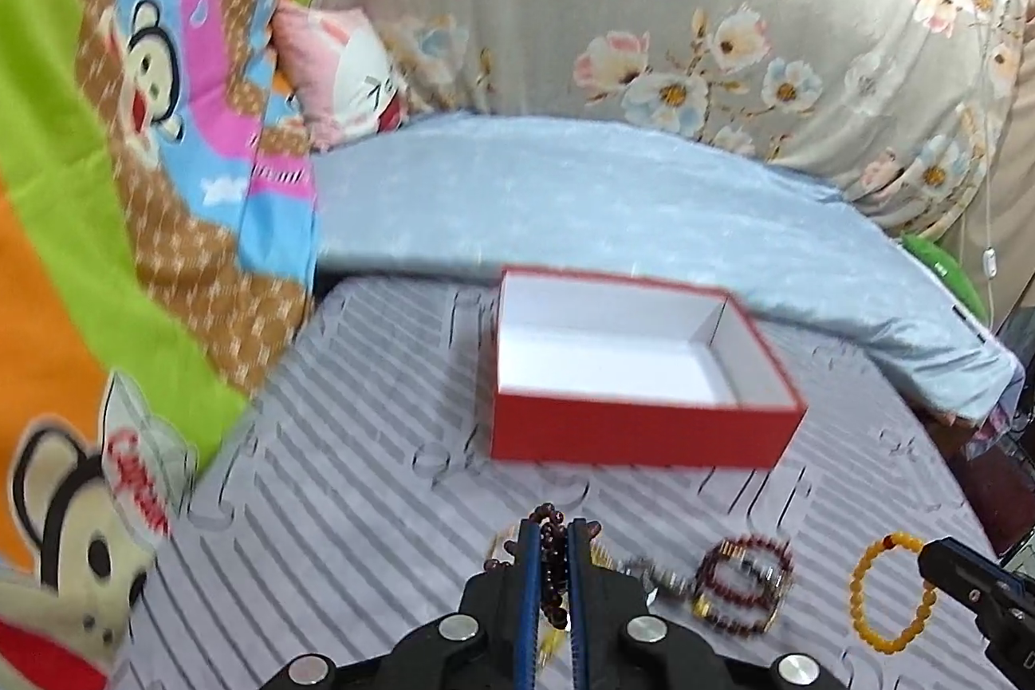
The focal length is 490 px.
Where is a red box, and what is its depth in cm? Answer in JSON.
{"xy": [612, 371], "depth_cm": 44.5}
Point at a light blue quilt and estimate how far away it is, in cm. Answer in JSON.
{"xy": [462, 194], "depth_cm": 65.9}
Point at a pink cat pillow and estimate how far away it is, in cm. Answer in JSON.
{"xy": [337, 65], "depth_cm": 73.1}
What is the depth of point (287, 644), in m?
0.218
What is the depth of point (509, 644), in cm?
7.2
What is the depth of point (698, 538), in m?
0.318
